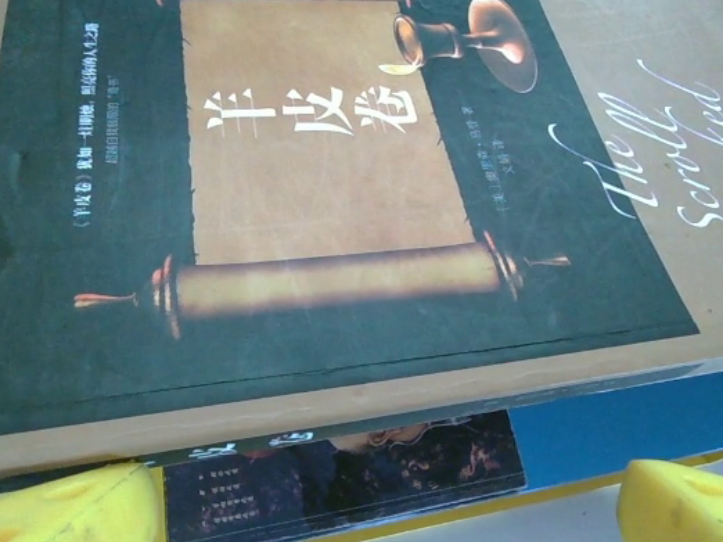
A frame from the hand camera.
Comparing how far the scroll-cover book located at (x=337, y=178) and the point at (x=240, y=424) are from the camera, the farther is the scroll-cover book located at (x=337, y=178).
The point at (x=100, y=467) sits nine centimetres from the camera.
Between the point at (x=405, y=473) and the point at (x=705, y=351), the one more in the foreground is the point at (x=705, y=351).
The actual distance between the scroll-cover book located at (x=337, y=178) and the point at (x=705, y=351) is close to nine centimetres.
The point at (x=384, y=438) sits thirty-three centimetres from the camera.
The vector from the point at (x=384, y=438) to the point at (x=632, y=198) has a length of twenty-four centimetres.
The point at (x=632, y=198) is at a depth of thirteen centimetres.
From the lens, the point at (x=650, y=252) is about twelve centimetres away.
